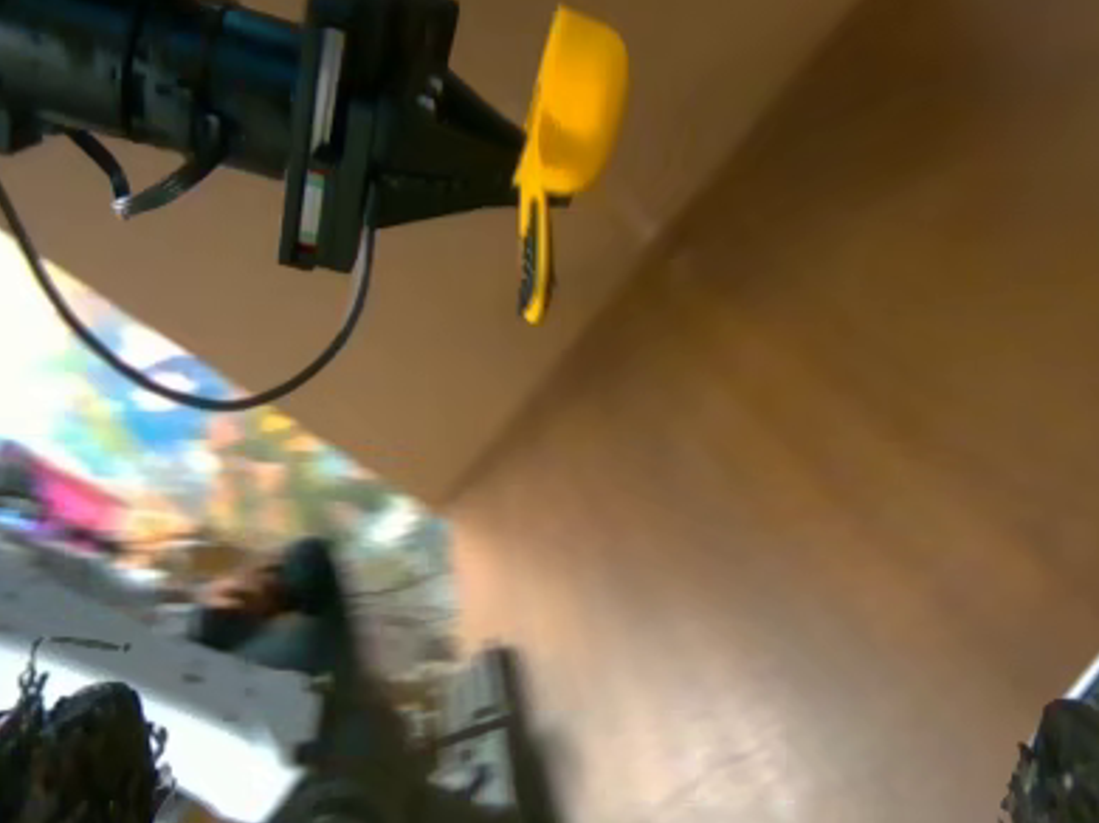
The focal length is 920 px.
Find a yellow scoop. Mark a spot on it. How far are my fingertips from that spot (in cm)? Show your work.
Where the fingertips would meet: pixel (596, 740), depth ≈ 9.5 cm
Yellow scoop: pixel (584, 77), depth ≈ 32.0 cm
Forward = object depth − fingertip depth = 32.0 − 9.5 = 22.5 cm
Right of the fingertips ≈ -0.4 cm
Down from the fingertips ≈ -14.9 cm
Total distance = √(forward² + right² + down²) = √(22.5² + (-0.4)² + (-14.9)²) = 27.0 cm
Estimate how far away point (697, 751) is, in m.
0.498
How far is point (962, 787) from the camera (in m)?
0.368
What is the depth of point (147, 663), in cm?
44.0
